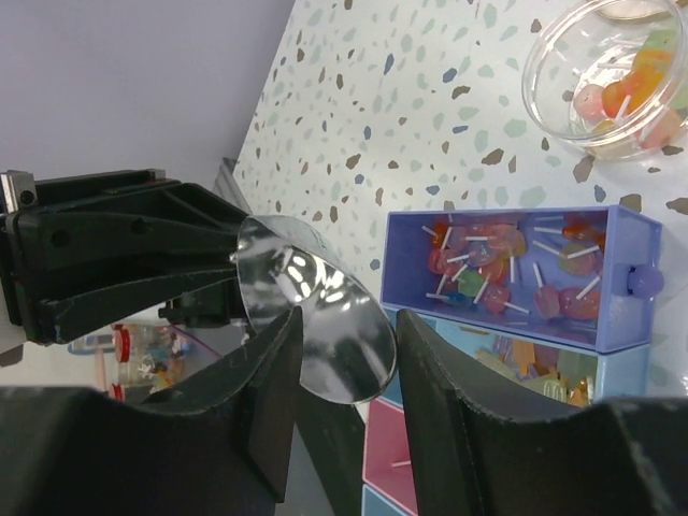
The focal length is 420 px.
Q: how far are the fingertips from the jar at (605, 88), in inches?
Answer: 9.2
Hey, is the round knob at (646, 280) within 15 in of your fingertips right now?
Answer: Yes.
